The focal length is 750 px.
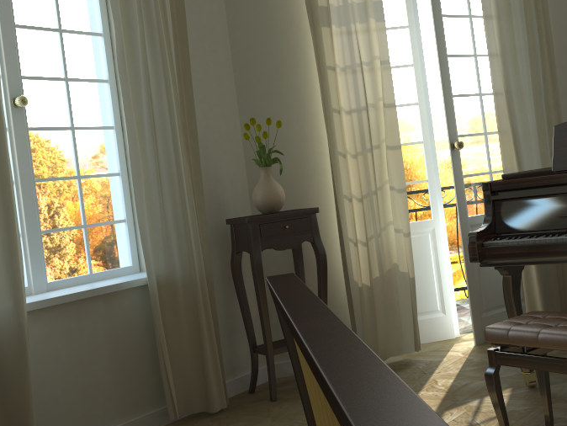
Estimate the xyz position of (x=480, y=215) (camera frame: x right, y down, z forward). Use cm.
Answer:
(142, 2, 530)

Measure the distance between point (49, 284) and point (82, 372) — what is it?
56 cm

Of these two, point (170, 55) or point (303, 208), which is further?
point (303, 208)

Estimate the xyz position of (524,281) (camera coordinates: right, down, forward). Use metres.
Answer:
(1.66, 0.47, 5.06)

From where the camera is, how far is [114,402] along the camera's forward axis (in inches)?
164

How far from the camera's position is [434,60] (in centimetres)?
1250

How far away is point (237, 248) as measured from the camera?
472cm

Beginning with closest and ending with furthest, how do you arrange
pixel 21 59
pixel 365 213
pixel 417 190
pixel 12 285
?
1. pixel 12 285
2. pixel 21 59
3. pixel 365 213
4. pixel 417 190

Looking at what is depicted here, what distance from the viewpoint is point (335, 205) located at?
5.01m

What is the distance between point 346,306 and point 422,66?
1.88 m

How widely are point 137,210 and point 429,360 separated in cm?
220

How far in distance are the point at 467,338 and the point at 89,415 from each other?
2.76 meters

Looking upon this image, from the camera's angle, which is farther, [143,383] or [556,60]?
[556,60]

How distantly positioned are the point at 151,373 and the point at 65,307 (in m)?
0.69

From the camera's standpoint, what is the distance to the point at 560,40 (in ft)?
17.2

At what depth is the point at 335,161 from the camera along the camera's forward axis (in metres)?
5.01

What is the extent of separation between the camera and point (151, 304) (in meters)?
4.40

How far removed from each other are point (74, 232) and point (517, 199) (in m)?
2.52

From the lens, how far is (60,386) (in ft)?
12.9

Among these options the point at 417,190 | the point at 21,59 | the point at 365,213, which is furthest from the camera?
the point at 417,190

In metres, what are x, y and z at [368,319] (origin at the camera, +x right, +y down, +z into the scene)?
(0.56, 0.71, 4.97)

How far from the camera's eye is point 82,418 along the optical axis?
4018 mm

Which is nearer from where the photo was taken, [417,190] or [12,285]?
[12,285]
